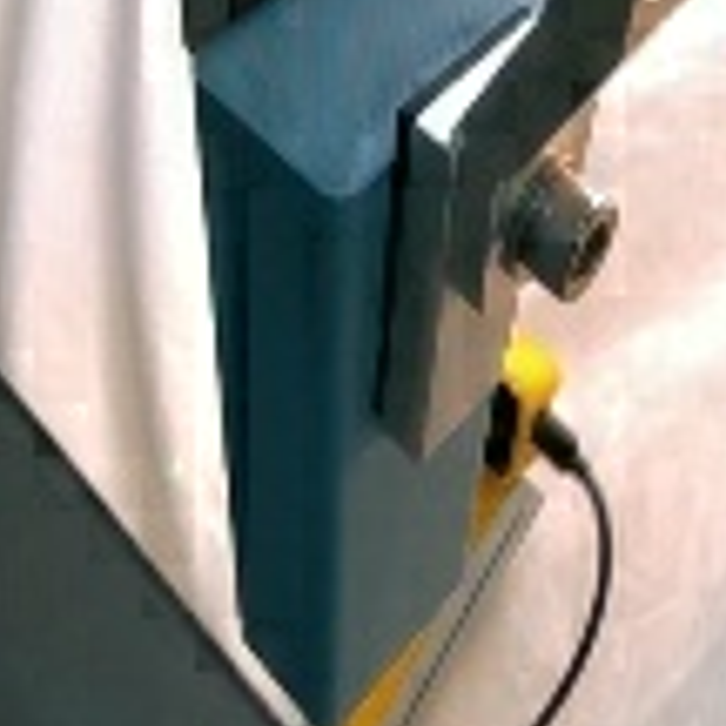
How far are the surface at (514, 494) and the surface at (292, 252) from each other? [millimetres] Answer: ~402 millimetres.
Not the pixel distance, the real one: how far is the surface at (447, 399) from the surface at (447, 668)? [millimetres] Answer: ~429 millimetres.
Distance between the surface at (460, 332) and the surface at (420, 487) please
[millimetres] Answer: ~38 millimetres.
